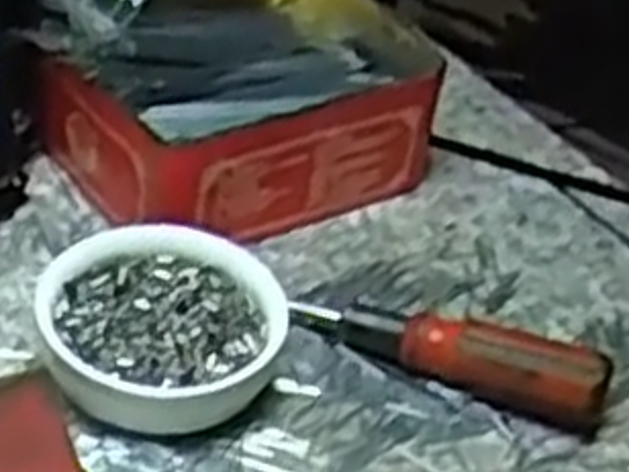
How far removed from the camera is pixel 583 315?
1.694ft

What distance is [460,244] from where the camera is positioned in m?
0.537

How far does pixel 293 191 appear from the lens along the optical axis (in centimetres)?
51.9

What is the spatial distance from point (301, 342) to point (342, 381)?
0.064 ft

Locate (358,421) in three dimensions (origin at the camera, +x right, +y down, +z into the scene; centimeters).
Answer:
(1.3, 5.6, 45.5)

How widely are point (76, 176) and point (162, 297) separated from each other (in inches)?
3.19

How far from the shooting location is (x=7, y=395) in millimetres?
409

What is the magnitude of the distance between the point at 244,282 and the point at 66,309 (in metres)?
0.055

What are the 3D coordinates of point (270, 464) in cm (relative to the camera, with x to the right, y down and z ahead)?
(-1.3, 6.6, 43.4)

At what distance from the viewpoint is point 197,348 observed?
17.50 inches

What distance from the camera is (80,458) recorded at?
16.69 inches

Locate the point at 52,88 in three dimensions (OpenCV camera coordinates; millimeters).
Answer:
(-90, -50, 515)

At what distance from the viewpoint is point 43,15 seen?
51.2cm

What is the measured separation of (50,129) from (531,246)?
0.573ft

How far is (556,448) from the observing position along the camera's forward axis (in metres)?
0.457

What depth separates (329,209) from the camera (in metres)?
0.540

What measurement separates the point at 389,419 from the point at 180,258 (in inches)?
3.19
